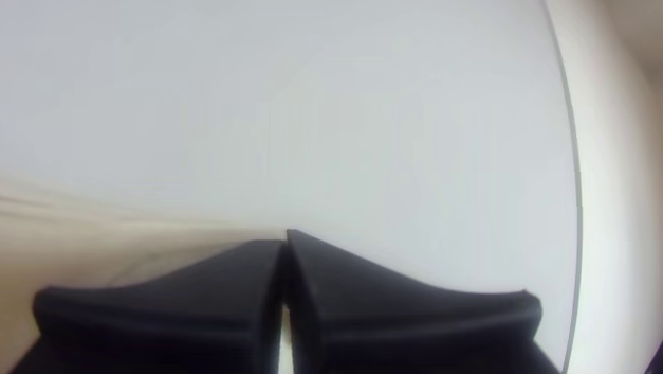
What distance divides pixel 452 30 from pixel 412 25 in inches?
1.86

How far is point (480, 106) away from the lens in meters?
0.265

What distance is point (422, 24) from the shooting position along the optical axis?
0.243m

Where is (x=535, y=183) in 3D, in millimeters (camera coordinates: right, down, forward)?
(188, 2, 297)

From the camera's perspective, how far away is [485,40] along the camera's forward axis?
11.26 inches

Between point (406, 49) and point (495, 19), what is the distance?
5.87 inches

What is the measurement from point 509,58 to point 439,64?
0.368 feet

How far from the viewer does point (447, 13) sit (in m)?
0.264

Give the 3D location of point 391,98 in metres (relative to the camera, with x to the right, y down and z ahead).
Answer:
(0.038, -0.054, 0.217)

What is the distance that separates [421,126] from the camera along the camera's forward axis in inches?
8.93

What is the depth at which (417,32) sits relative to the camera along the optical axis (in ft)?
0.784

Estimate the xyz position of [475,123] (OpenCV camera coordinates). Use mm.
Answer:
(110, -45, 258)

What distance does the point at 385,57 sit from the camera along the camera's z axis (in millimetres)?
219

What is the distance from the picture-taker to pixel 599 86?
1.437ft

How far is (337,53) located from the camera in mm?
200
